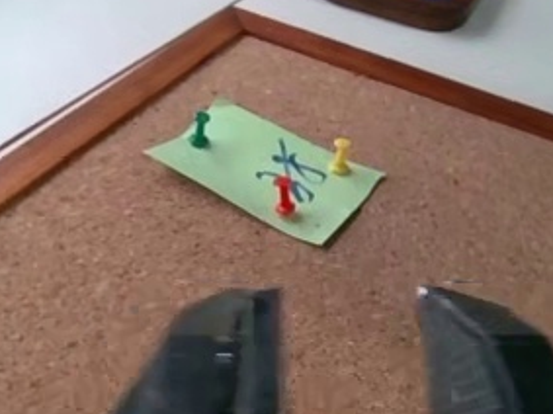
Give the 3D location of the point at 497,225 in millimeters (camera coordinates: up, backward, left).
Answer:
(-7, -275, -79)

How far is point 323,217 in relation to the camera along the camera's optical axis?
10.52 inches

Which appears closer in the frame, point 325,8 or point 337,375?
point 337,375

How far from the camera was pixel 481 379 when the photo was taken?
0.247 ft

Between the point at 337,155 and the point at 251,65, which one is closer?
the point at 337,155

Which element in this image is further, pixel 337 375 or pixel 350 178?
pixel 350 178

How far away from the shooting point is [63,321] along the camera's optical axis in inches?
8.62

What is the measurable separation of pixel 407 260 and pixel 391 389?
56 mm

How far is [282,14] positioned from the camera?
0.385m

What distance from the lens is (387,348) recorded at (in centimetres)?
22.4

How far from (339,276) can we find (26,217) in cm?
10.4

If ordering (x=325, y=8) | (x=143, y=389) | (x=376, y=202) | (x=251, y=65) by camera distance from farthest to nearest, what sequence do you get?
(x=325, y=8) > (x=251, y=65) > (x=376, y=202) > (x=143, y=389)

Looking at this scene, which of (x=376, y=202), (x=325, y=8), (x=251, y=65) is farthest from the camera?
(x=325, y=8)

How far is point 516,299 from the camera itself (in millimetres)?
246

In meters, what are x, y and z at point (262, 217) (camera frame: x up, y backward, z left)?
(-0.004, -0.264, 0.004)

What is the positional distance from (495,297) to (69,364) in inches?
5.25

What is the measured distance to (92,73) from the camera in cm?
32.7

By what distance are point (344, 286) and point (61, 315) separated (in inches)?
3.43

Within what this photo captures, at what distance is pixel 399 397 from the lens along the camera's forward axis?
20.9 centimetres

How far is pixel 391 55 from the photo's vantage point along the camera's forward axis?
0.363 m

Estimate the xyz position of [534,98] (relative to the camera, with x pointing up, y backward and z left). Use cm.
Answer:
(4.8, -34.9, -11.6)

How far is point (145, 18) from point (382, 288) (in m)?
0.198

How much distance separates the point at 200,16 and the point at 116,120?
103mm
